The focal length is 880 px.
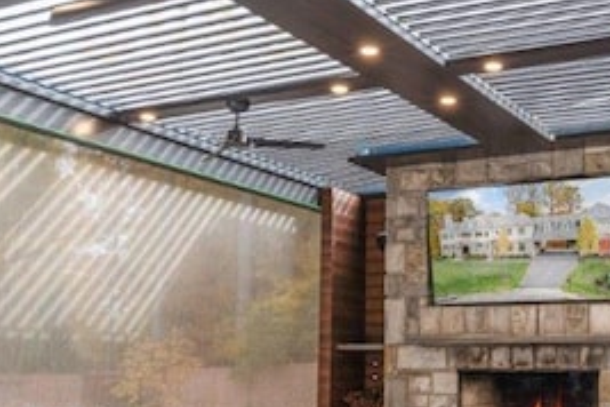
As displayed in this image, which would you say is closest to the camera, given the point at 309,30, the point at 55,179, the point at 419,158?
the point at 309,30

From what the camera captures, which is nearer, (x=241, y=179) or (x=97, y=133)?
(x=97, y=133)

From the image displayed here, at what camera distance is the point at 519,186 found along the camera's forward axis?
21.1ft

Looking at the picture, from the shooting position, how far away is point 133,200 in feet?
20.8

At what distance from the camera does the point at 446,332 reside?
6636 mm

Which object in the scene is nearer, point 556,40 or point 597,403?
point 556,40

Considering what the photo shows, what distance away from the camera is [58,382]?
566 centimetres

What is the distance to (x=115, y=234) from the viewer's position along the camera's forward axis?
20.1 feet

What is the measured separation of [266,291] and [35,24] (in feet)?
11.9

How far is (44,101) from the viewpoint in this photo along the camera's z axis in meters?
5.71

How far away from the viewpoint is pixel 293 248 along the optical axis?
8083mm

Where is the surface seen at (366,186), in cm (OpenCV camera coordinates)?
(59, -16, 830)

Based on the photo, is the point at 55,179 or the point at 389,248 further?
the point at 389,248

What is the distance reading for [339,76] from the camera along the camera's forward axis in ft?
16.6

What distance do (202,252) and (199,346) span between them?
708 mm

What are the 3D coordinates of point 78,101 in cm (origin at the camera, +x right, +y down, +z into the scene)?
(-143, -66, 584)

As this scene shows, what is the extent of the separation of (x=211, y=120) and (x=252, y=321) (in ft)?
6.38

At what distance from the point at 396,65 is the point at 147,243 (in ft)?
8.42

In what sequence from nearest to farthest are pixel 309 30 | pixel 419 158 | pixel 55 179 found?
pixel 309 30
pixel 55 179
pixel 419 158

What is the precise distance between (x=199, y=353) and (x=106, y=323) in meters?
1.01

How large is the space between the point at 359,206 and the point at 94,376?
3504 mm

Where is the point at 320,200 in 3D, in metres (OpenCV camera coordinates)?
(0.16, -0.04, 8.31)

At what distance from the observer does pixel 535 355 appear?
6292 mm
